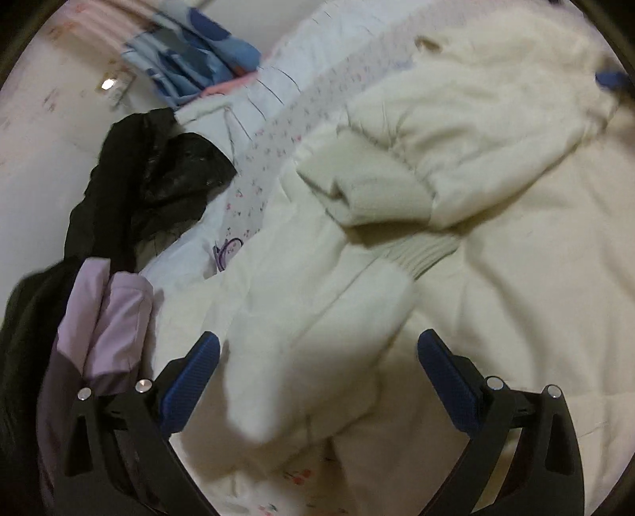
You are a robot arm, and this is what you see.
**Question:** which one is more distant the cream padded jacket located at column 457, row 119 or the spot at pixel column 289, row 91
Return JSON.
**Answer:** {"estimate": "spot at pixel column 289, row 91"}

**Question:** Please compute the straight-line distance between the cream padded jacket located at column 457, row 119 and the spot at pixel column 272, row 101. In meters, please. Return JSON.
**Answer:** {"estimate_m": 0.445}

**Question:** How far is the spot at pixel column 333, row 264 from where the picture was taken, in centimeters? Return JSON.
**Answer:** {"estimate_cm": 13.6}

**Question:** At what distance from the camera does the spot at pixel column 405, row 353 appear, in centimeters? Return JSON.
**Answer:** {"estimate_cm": 12.2}

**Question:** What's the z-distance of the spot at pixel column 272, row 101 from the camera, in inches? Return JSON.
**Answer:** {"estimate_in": 16.8}

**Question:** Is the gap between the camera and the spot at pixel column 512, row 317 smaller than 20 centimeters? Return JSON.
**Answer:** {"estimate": true}

